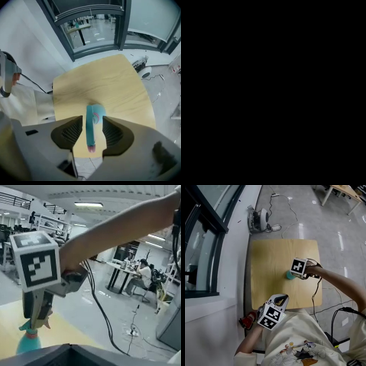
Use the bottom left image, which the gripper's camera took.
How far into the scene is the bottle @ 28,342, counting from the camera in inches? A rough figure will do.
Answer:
9 inches.
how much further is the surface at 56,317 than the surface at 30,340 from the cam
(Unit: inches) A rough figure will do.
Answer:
13 inches.
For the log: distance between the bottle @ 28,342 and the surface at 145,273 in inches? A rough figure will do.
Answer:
138 inches.
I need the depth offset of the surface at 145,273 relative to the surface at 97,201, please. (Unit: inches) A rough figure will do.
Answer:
-21 inches.
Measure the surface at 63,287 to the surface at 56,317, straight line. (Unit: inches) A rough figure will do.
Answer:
16 inches.
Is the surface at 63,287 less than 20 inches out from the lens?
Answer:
Yes.
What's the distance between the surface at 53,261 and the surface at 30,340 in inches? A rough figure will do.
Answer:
8 inches.
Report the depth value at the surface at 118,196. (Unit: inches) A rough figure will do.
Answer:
121 inches.
